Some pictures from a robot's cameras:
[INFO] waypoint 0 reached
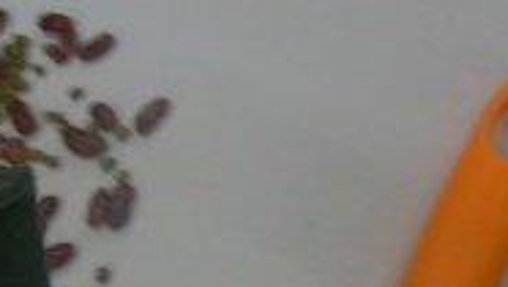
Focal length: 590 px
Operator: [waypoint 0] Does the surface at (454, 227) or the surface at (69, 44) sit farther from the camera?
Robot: the surface at (69, 44)
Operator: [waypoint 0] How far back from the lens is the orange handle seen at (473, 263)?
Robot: 0.150 m
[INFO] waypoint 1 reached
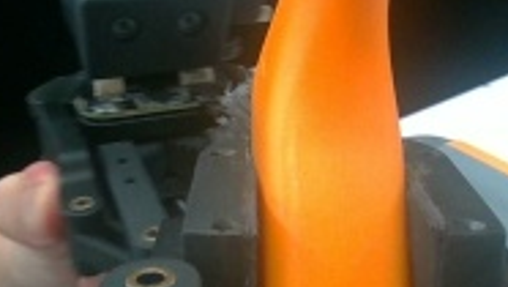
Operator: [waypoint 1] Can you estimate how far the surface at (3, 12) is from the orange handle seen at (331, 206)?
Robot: 0.940 m
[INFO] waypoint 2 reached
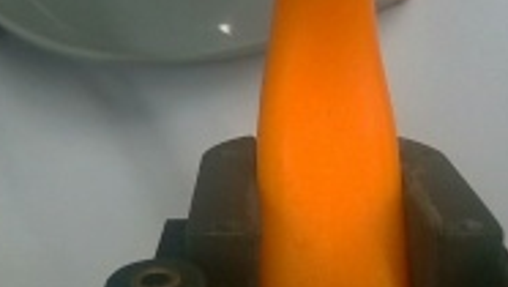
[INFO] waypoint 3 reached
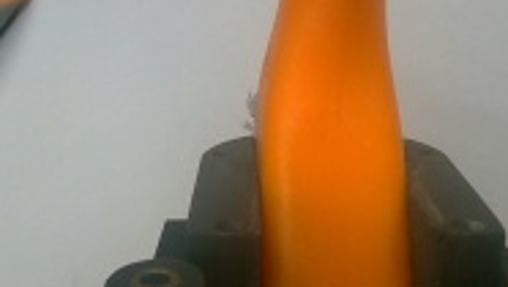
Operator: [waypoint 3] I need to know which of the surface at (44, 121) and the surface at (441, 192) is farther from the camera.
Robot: the surface at (44, 121)
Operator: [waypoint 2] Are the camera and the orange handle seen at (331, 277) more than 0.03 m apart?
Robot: yep
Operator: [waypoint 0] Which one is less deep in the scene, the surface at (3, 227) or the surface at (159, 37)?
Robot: the surface at (3, 227)
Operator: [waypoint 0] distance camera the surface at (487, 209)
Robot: 0.155 m
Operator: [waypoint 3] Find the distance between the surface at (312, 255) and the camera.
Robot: 0.077 m
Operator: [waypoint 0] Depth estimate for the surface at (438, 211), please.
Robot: 0.163 m
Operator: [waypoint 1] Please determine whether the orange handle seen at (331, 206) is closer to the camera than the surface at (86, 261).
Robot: yep
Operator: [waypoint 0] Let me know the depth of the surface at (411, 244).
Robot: 0.172 m
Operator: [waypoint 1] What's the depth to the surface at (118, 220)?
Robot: 0.157 m
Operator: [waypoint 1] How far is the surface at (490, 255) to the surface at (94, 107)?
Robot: 0.139 m
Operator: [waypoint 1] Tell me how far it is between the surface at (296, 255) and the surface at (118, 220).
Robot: 0.088 m
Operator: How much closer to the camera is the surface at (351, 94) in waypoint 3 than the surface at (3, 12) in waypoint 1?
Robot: 0.836 m
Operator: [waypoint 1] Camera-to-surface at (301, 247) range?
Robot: 0.078 m
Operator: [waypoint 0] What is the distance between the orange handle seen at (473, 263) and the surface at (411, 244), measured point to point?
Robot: 0.024 m
